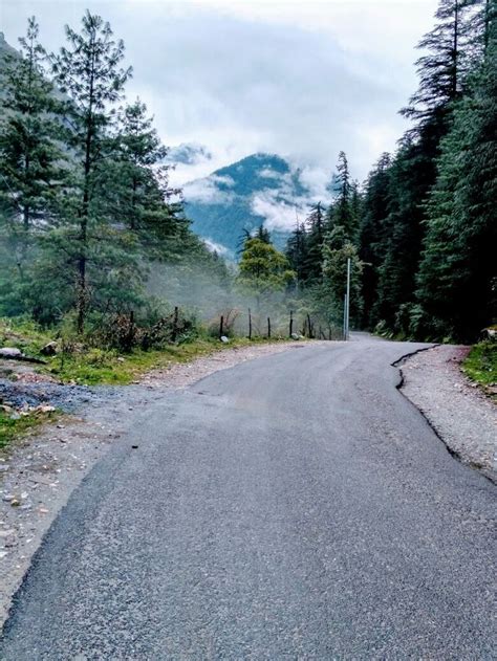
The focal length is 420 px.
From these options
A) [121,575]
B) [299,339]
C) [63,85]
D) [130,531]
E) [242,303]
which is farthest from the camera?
[242,303]

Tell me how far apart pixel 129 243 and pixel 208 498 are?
51.4ft

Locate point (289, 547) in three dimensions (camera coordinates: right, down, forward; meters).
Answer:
(0.29, 1.54, 2.96)

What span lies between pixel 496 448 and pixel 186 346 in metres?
10.0

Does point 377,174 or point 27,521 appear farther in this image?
point 377,174

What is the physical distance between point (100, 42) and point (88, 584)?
17.8 metres

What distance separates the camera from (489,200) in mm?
12922

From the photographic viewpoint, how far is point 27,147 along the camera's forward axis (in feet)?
56.3

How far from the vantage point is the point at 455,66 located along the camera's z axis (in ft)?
82.8

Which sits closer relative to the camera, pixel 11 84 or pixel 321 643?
pixel 321 643

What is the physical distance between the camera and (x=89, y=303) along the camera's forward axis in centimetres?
1555

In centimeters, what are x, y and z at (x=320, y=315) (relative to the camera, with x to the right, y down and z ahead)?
(696, -142, 4041)

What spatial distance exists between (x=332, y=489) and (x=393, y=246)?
105ft

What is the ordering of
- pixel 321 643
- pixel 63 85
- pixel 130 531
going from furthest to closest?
pixel 63 85 → pixel 130 531 → pixel 321 643

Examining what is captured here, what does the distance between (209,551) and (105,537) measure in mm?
763

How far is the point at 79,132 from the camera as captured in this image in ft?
51.4

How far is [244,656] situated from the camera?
2029 mm

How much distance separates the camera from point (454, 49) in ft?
82.3

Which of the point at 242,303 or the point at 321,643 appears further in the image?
the point at 242,303

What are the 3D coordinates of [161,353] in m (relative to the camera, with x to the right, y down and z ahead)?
(-2.49, 0.66, 11.99)

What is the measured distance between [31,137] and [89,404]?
1544 centimetres

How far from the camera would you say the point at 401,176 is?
30.6 m

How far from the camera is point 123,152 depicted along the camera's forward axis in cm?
1666
